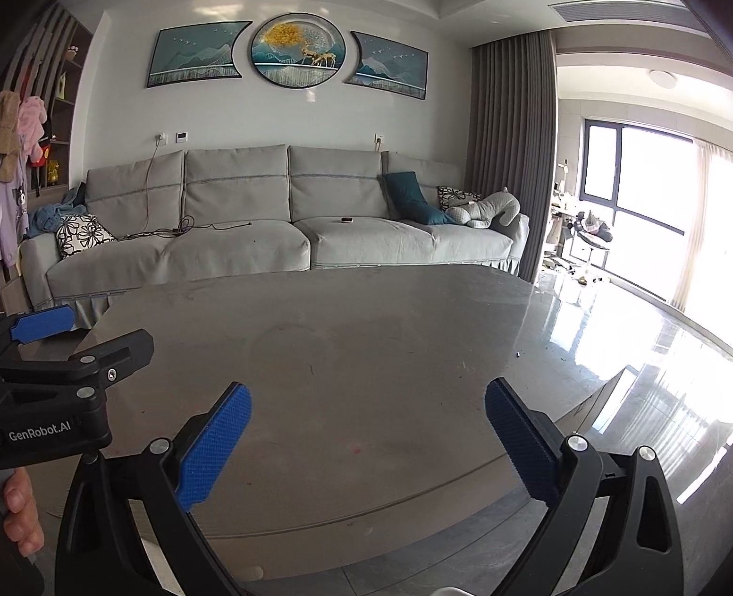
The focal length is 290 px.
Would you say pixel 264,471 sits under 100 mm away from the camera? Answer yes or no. No
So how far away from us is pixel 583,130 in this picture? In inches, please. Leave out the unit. 105.9
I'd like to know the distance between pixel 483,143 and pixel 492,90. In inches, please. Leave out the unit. 23.3
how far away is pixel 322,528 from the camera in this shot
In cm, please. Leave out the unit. 20.4
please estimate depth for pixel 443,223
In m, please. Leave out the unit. 1.877
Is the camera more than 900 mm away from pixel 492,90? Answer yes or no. Yes
